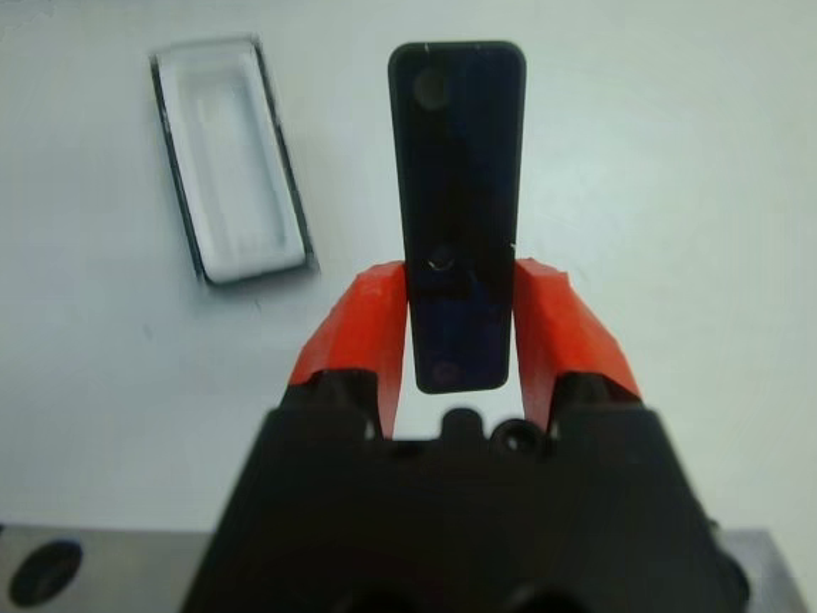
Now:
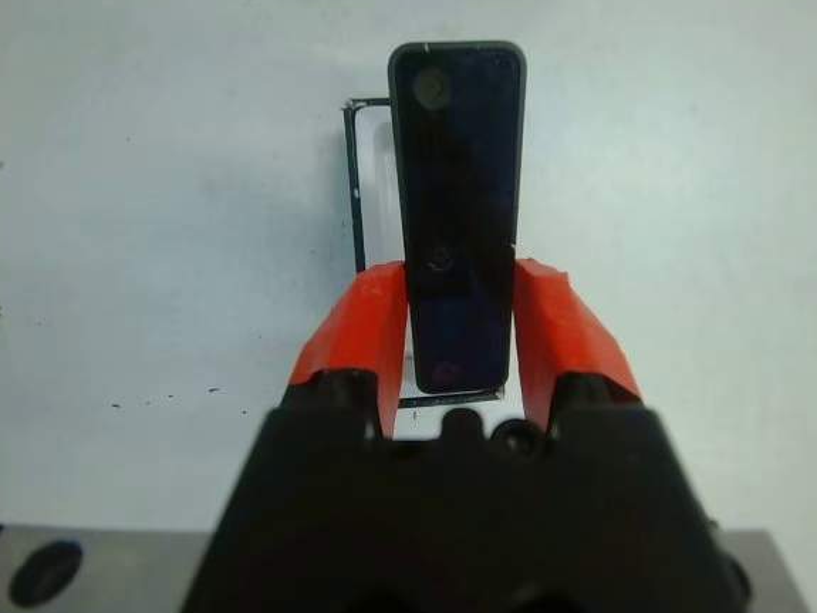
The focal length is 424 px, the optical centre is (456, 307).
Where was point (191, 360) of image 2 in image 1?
[56, 292]
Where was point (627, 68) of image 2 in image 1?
[383, 24]
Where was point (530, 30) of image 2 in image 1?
[302, 7]
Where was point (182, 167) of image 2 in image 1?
[36, 142]
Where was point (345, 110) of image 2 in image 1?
[152, 69]
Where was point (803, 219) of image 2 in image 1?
[543, 112]
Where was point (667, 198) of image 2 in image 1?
hidden
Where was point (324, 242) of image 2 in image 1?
[159, 180]
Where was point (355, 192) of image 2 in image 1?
[168, 126]
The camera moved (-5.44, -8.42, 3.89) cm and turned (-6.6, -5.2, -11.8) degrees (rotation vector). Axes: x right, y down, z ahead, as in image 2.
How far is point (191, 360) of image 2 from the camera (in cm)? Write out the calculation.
In image 1: (56, 292)
Lens distortion: small
With the camera's turn undone = (56, 292) rotated by (6.6, 5.2, 11.8) degrees = (131, 172)
Parallax in y = 172 - 360 = -188 px
Pixels from centre = 172 - 307 = -135 px
Depth = (focal length * move down - pixels from centre * move ahead) / parallax = (424 * (-8.42) - (-135) * 3.89) / (-188) = (-3570.08 - (-525.15)) / (-188) = -3044.93 / (-188) = 16.2 cm
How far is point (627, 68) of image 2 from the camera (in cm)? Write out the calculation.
In image 1: (383, 24)
Lens distortion: small
With the camera's turn undone = (383, 24) rotated by (6.6, 5.2, 11.8) degrees = (487, -57)
Parallax in x = 487 - 627 = -140 px
Pixels from centre = 487 - 456 = 31 px
Depth = (focal length * move right - pixels from centre * move ahead) / parallax = (424 * (-5.44) - 31 * 3.89) / (-140) = (-2306.56 - 120.59) / (-140) = -2427.15 / (-140) = 17.3 cm
